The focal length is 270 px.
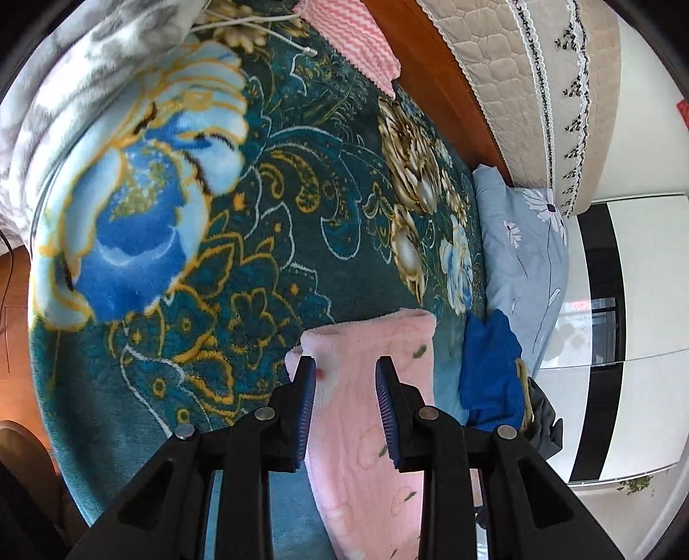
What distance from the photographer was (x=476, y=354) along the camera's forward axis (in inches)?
18.27

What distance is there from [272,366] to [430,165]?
449mm

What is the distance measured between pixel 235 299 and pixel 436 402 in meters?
0.334

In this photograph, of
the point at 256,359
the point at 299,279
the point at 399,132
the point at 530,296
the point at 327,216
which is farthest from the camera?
the point at 530,296

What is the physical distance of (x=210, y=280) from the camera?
0.428ft

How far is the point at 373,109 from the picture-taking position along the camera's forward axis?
0.294 meters

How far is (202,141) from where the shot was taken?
0.123 m

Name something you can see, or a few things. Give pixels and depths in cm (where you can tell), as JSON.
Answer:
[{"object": "pink-and-white zigzag cloth", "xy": [357, 38]}, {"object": "bright blue cloth", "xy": [488, 374], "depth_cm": 46.4}, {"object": "pink fleece garment", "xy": [370, 430]}]

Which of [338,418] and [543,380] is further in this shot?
[543,380]

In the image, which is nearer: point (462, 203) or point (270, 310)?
point (270, 310)

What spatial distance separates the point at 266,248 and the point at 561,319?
6.351ft

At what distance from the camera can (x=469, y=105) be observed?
44.5 centimetres

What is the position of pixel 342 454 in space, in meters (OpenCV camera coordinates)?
(-0.001, 0.112, 0.164)

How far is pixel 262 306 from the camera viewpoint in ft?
0.513

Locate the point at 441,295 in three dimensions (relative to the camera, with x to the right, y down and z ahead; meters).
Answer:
(0.157, -0.002, 0.403)

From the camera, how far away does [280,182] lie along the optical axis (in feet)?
0.569

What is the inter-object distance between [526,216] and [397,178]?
2.284ft

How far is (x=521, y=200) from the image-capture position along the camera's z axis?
72.9 cm
